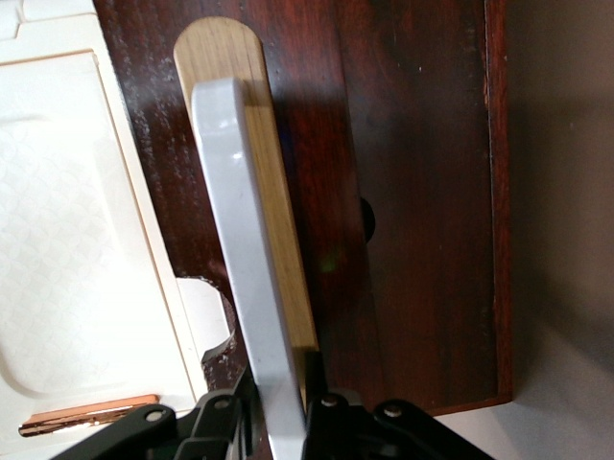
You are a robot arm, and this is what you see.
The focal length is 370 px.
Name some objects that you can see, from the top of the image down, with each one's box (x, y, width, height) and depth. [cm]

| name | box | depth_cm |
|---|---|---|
| white plastic tray | [0, 14, 227, 446] | 27.6 |
| light wooden stick | [174, 17, 144, 369] | 11.0 |

